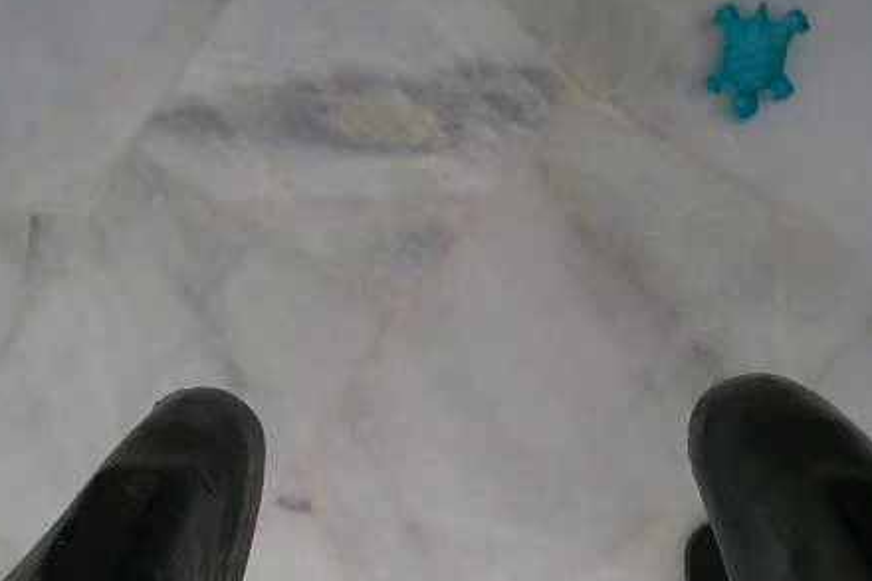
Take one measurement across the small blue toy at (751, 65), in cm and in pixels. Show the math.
Real span ~ 9.0 cm
Edges: (739, 119), (765, 5)
Span in the image = sqrt((765 - 739)**2 + (119 - 5)**2) = 117 px
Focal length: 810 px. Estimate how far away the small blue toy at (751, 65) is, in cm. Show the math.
Distance from the camera = focal length * real span / span in the image = 810 * 9.0 / 117 = 62.3 cm
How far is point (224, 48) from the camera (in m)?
0.740
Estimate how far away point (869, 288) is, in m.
0.614
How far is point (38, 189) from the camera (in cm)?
77.8
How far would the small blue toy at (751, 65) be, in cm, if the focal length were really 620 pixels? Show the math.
Distance from the camera = focal length * real span / span in the image = 620 * 9.0 / 117 = 47.7 cm
